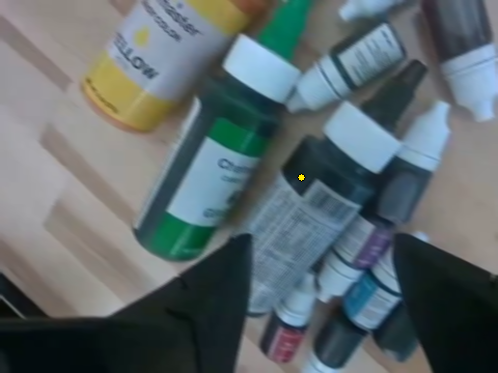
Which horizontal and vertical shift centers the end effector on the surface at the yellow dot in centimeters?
left 0.7, up 1.6

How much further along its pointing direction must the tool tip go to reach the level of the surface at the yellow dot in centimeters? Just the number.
2.0

